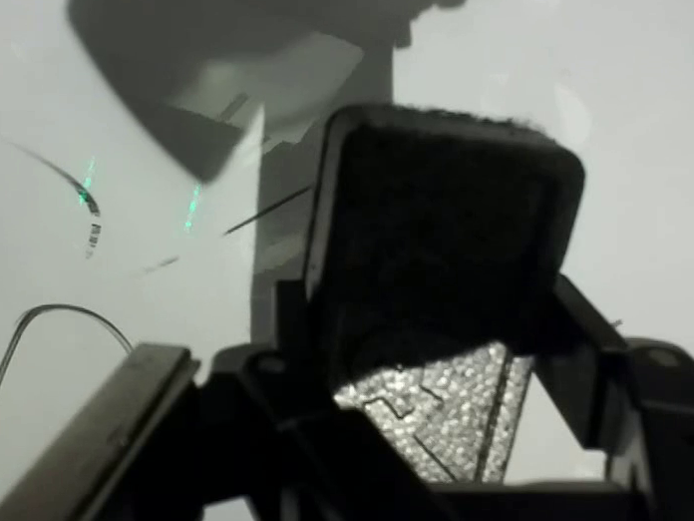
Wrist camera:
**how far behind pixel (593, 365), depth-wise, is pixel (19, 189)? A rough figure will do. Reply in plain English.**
Around 12 centimeters, I think.

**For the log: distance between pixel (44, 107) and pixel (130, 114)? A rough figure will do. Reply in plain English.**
Somewhere around 3 centimeters.

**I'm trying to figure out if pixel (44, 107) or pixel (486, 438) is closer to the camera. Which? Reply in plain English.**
Pixel (486, 438) sits closer.

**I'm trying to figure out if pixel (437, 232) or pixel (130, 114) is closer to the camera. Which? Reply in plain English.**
I'd say pixel (437, 232).

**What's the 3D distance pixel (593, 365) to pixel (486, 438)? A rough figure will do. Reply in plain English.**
roughly 4 centimeters

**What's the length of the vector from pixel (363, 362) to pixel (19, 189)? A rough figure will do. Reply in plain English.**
roughly 16 centimeters

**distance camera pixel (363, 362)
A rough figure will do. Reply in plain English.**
Approximately 16 centimeters.

